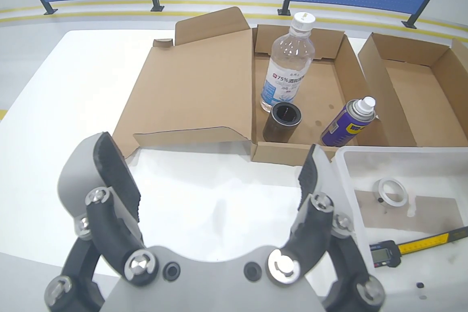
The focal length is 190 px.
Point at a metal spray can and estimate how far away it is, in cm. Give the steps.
Position in the image: (356, 113)
Opposite edges: (340, 112), (359, 131)
Span in pixels = √((359 - 340)² + (131 - 112)²) = 27 px
Actual span ≈ 4.2 cm
Distance = focal length · actual span / span in pixels = 190 · 4.2 / 27 = 29.6 cm
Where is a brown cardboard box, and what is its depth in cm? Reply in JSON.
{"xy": [421, 85], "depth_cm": 43.3}
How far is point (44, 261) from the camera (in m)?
0.274
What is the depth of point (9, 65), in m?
1.850
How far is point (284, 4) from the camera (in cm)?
206.9
